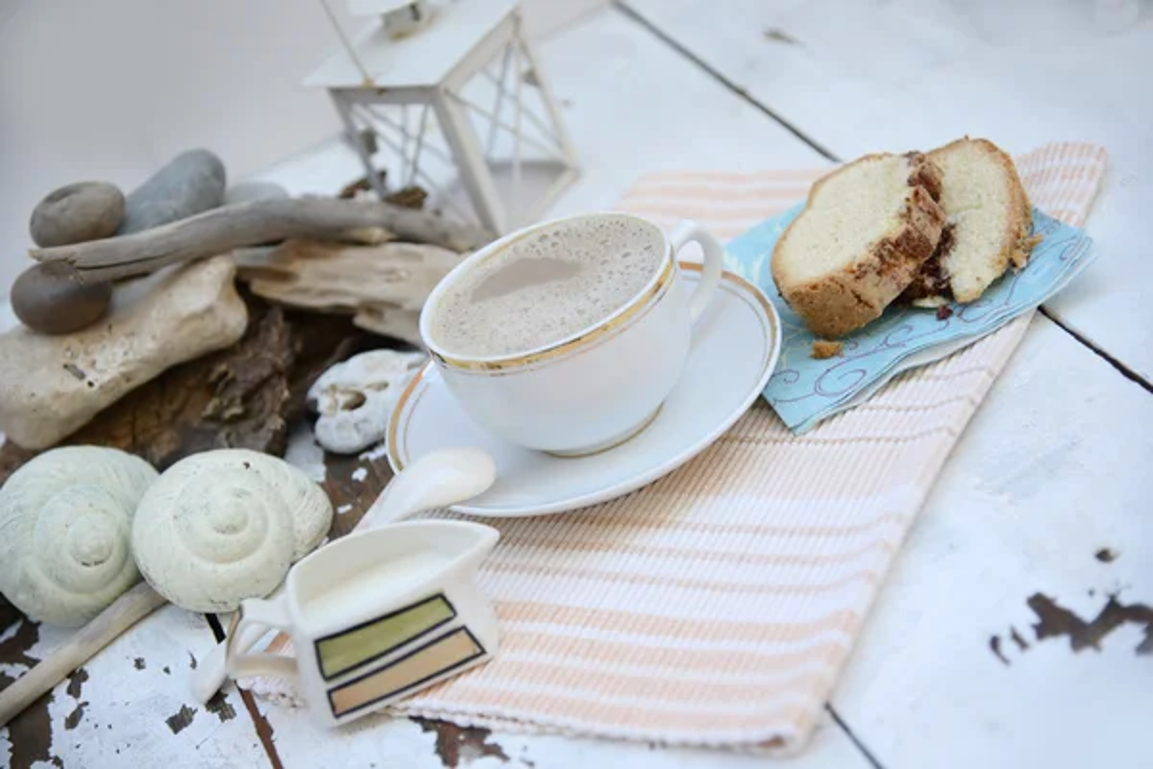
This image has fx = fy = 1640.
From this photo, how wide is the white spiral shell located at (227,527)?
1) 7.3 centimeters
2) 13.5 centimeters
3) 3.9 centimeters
1
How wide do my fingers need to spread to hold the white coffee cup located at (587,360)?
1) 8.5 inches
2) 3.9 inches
2
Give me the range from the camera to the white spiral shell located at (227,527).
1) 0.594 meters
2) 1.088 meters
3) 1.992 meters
1
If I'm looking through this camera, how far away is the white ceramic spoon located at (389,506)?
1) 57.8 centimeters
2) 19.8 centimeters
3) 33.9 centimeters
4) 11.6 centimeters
1
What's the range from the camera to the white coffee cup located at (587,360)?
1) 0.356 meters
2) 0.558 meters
2
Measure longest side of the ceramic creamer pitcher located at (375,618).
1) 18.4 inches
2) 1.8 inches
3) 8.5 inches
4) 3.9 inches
4
